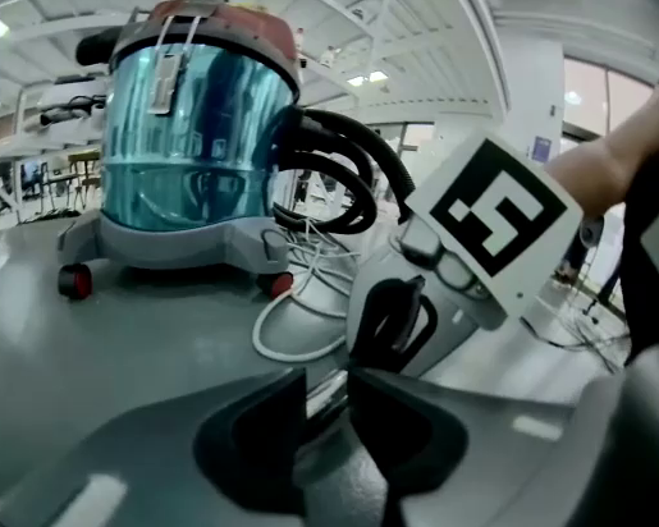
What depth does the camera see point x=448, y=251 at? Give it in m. 0.110 m
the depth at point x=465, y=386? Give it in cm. 18.5 cm
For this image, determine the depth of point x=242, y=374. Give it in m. 0.155 m
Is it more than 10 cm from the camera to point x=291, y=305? yep
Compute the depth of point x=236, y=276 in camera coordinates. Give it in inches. 11.8 in
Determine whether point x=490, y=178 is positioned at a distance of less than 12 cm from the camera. yep
